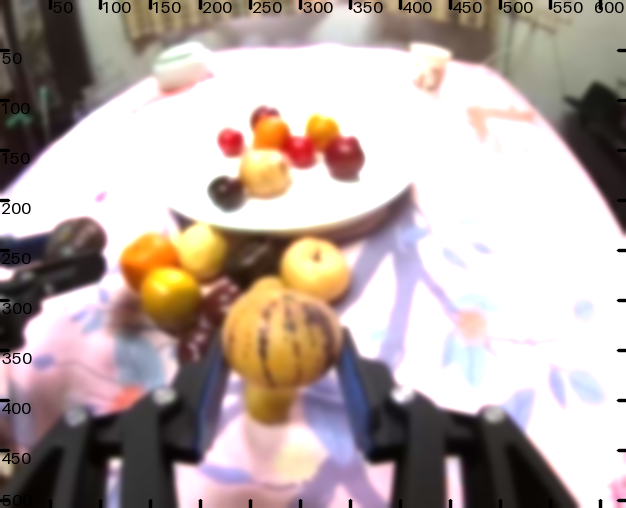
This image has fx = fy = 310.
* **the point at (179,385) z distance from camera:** 77 millimeters
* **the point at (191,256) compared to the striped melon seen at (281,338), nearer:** the striped melon seen at (281,338)
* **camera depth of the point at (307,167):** 306 millimeters
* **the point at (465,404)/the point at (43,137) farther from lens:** the point at (43,137)
